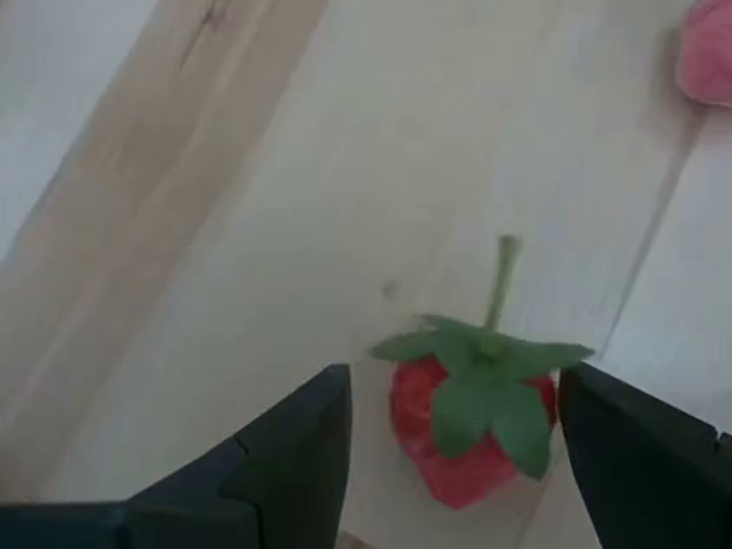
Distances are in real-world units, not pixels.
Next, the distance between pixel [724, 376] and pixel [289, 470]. Roughly 4.1 inches
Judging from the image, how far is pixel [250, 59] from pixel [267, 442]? Roughly 4.0 inches
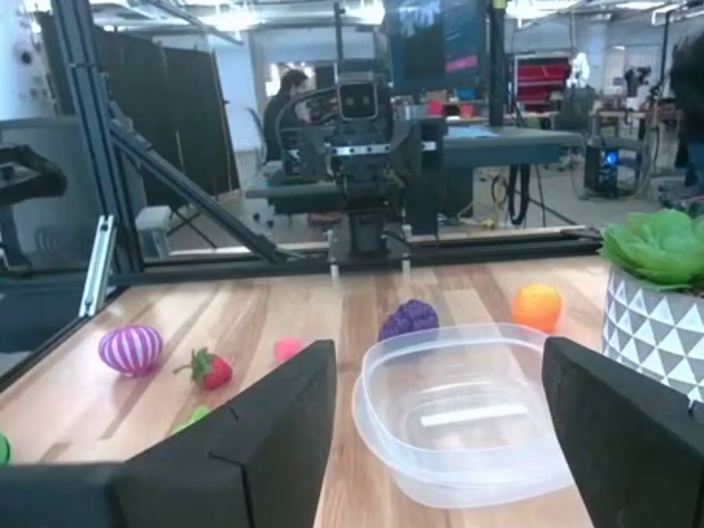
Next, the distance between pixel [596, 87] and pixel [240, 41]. Roughly 132.3 inches
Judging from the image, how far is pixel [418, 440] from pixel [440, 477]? Roughly 3.5 inches
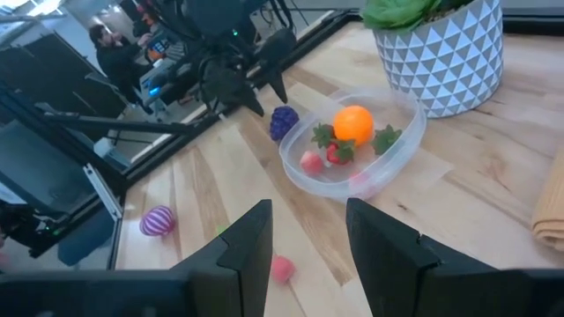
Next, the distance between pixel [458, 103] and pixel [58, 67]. Roughly 176.0 inches
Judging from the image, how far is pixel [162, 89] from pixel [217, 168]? Roughly 24.1 inches
